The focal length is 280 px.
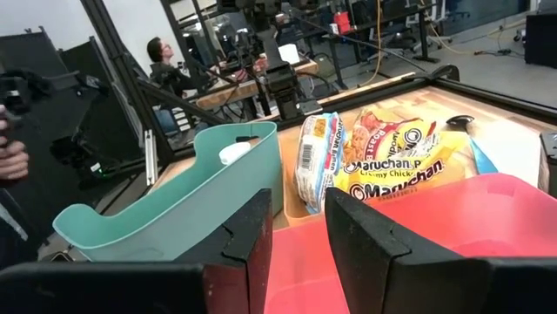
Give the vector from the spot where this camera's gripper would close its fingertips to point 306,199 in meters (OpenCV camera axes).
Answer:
(0.026, 0.035, 0.255)

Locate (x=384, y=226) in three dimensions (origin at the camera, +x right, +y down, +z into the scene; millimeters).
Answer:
(27, 18, 73)

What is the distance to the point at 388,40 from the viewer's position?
157.00 inches

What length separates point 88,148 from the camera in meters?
0.798

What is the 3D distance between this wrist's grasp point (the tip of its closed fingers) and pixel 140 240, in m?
0.169

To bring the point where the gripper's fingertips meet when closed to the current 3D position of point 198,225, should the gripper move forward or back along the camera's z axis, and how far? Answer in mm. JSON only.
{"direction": "forward", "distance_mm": 160}

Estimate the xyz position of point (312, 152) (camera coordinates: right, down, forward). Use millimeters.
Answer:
(43, -7, 353)

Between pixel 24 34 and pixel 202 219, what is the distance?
3.588 m

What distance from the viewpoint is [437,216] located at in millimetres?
268

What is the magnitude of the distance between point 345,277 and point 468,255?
25.1cm

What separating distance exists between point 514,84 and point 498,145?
9.551ft

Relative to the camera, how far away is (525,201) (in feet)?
0.764

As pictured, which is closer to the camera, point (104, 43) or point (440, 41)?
point (104, 43)

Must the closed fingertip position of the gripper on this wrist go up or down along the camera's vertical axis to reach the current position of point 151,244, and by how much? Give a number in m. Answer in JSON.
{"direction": "down", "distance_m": 0.052}

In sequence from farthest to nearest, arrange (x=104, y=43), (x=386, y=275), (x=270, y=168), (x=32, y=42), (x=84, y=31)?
1. (x=84, y=31)
2. (x=32, y=42)
3. (x=104, y=43)
4. (x=270, y=168)
5. (x=386, y=275)

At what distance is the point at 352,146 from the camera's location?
14.85 inches

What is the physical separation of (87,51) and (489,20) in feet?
18.431

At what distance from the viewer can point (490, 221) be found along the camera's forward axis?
10.43 inches

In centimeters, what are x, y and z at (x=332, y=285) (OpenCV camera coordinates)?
(5.3, 12.7, 27.9)

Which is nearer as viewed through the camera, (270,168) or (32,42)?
(270,168)

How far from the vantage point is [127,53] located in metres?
0.702

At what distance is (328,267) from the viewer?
288 millimetres

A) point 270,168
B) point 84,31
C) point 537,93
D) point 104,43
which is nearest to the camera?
point 270,168

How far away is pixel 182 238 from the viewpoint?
0.832 feet

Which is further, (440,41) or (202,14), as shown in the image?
(440,41)

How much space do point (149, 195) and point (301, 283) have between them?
0.256 meters

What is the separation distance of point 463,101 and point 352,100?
0.876 ft
